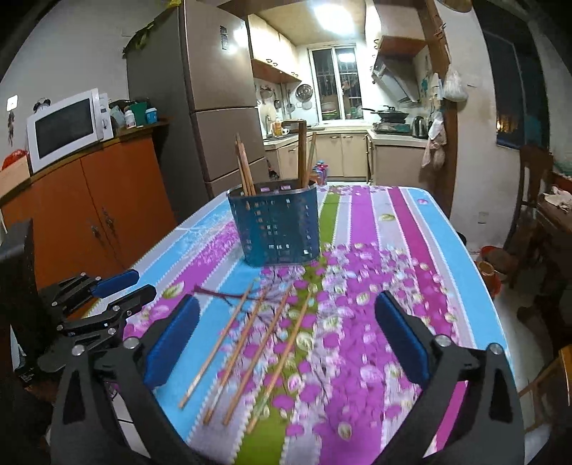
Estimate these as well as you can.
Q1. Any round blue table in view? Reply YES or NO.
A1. NO

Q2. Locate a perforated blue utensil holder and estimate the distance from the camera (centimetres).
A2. x=277, y=229, 36.4 cm

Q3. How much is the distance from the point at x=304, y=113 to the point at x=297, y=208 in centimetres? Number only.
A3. 347.8

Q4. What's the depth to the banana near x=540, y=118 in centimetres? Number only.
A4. no banana in this image

